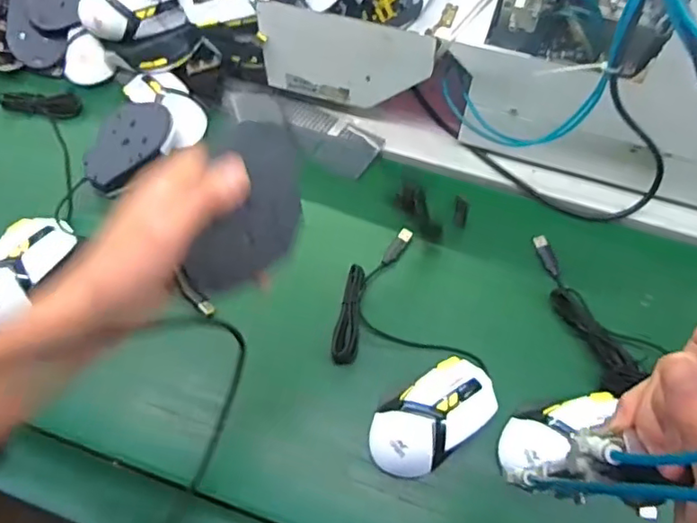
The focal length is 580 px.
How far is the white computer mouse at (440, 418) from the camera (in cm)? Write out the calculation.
Edge pixels: (375, 465), (485, 371)
Actual size: about 12.8 cm
Size in the image = sqrt((485 - 375)^2 + (465 - 371)^2) = 145 px
Depth = focal length * actual size / size in the image = 580 * 12.8 / 145 = 51.2 cm
